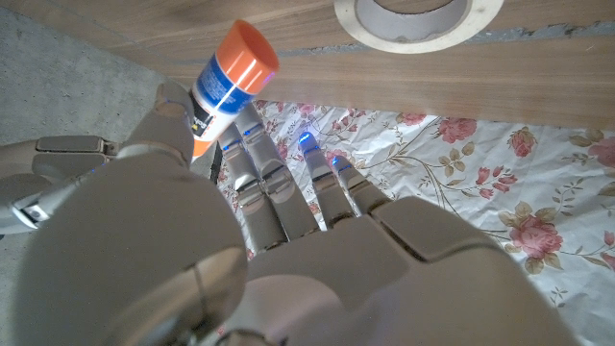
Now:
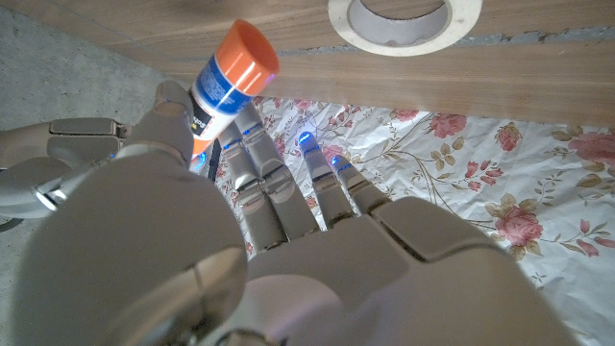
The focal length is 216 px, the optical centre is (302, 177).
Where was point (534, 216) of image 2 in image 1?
[553, 227]
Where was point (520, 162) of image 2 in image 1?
[536, 169]
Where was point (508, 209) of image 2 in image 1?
[524, 218]
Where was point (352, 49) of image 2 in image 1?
[358, 48]
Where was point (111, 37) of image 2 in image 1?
[114, 40]
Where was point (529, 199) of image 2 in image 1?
[547, 208]
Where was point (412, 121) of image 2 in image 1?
[419, 125]
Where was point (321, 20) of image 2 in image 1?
[326, 16]
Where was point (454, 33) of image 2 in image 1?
[472, 25]
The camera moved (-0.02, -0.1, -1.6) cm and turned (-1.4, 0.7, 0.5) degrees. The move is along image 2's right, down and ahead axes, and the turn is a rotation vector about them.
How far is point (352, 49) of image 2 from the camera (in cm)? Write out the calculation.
In image 1: (358, 48)
Lens distortion: small, but non-square pixels can throw off triangulation
Estimated depth ≈ 28.8 cm
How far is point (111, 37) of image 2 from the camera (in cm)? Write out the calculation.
In image 1: (114, 40)
Lens distortion: small, but non-square pixels can throw off triangulation
Estimated depth ≈ 49.5 cm
